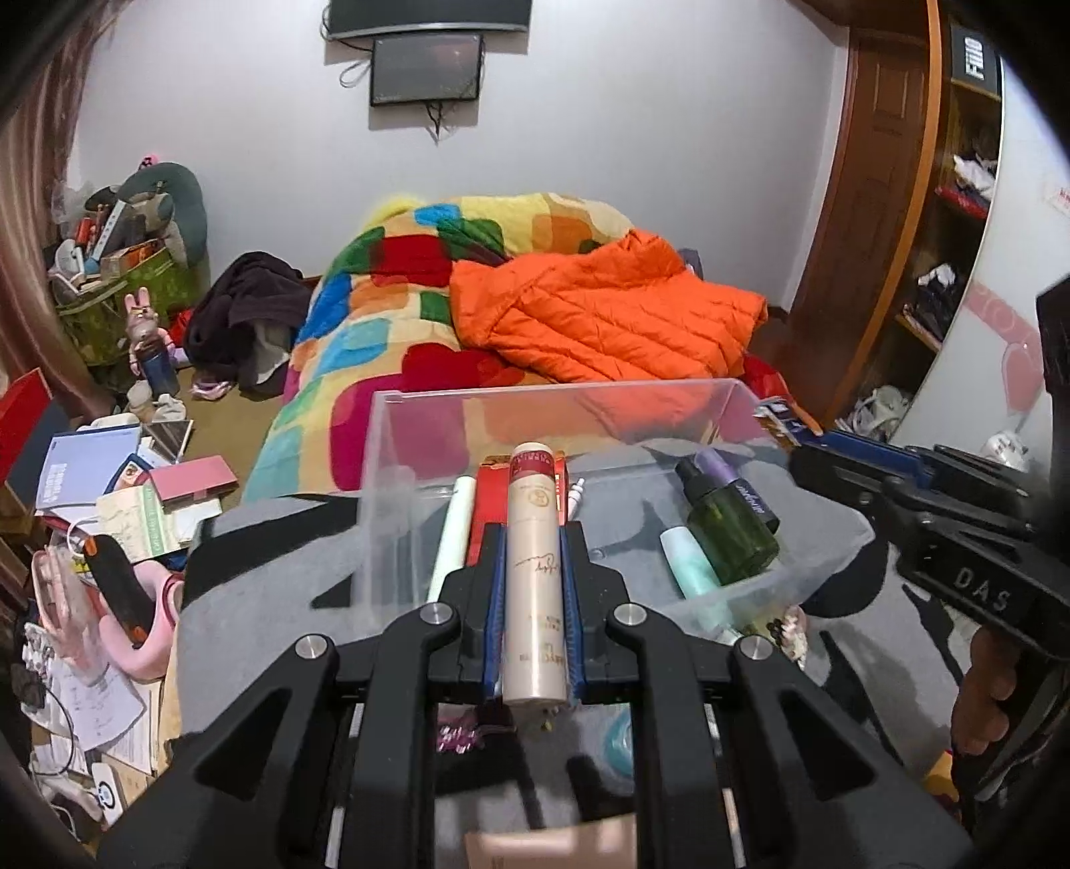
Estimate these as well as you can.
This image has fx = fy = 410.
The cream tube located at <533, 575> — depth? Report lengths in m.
Approx. 0.097 m
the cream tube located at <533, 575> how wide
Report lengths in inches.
Approx. 0.5 in
